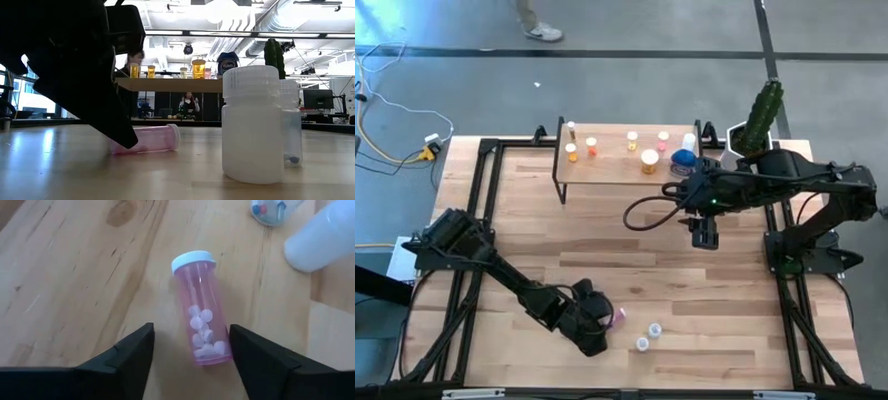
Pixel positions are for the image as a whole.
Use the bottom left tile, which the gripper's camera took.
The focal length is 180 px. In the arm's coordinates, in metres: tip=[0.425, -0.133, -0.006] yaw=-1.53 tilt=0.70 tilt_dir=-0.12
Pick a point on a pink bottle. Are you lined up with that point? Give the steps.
Pink bottle: at (200, 329)
Going straight down, the gripper lands at: (195, 333)
Error right in the image ≈ 0.002 m
Error up in the image ≈ 0.001 m
Image right, in the arm's axes = (cos(yaw), sin(yaw)) = (cos(-1.53), sin(-1.53)) = (0.041, -0.999)
Image up, in the arm's axes = (-sin(yaw), cos(yaw)) = (0.999, 0.041)
Move = error right · image right + error up · image up = 0.002 · (0.041, -0.999) + 0.001 · (0.999, 0.041) = (0.001, -0.002) m
Goal = tip + move = (0.425, -0.133) + (0.001, -0.002) = (0.426, -0.135) m
Length of the move = √(0.001² + (-0.002)²) = 0.002 m
Lined up (within 0.02 m)? 0.002 < 0.02, so yes
